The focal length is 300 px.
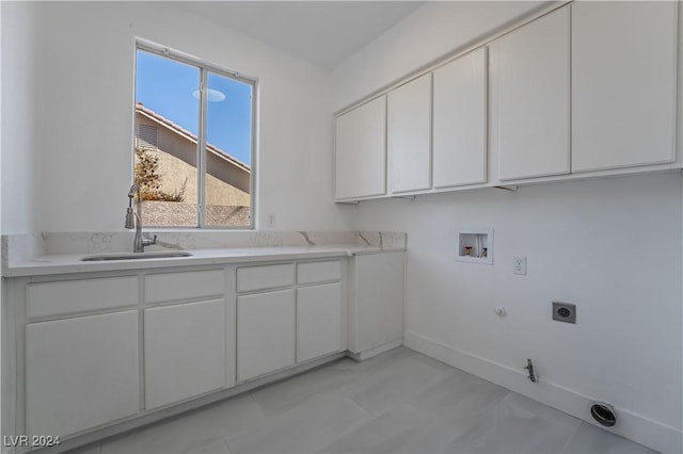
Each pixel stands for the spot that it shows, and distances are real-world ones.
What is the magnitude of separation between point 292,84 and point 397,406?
8.95 feet

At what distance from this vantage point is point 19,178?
1.46 metres

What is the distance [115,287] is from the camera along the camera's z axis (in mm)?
1452

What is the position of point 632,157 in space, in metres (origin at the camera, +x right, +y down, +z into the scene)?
(1.27, -0.30, 1.30)

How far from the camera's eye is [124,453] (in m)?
1.37

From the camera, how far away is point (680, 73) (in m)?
1.20

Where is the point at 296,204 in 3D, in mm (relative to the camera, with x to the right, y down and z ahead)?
(-429, -217, 2832)

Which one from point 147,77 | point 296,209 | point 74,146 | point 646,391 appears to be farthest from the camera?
point 296,209

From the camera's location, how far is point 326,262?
225cm

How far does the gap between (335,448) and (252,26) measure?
9.61 feet

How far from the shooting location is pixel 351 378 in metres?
2.08

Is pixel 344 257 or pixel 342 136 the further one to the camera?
pixel 342 136

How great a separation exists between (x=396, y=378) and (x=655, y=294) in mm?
1487

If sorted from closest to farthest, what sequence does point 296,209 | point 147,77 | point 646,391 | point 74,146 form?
point 646,391 < point 74,146 < point 147,77 < point 296,209

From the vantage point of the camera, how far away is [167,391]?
5.17ft

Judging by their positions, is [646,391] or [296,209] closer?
[646,391]

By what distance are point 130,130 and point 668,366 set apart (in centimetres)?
326

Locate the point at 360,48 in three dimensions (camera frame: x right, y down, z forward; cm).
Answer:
(17, -161, 269)

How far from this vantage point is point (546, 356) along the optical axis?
1.79 m

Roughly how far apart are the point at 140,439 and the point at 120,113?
1908mm

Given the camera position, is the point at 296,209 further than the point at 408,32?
Yes

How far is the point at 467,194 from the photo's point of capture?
87.0 inches

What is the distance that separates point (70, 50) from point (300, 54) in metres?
1.69
